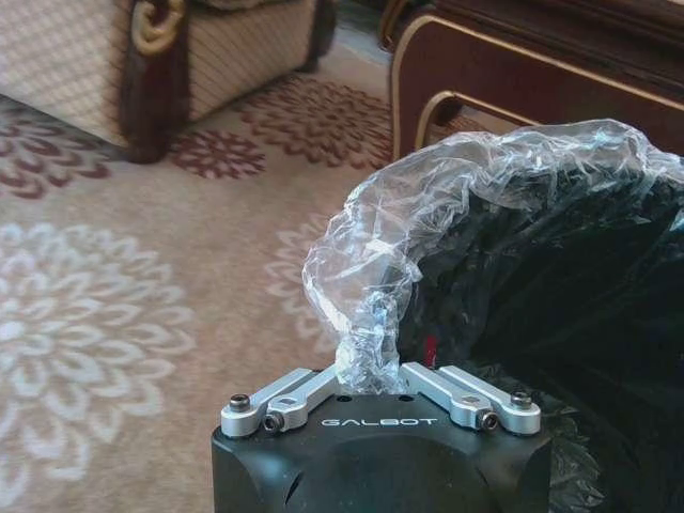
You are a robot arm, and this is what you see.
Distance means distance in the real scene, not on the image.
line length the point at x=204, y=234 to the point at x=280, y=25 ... 27.8 inches
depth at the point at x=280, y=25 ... 44.9 inches
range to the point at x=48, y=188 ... 30.0 inches
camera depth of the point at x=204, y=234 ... 30.4 inches
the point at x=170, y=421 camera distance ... 20.3 inches
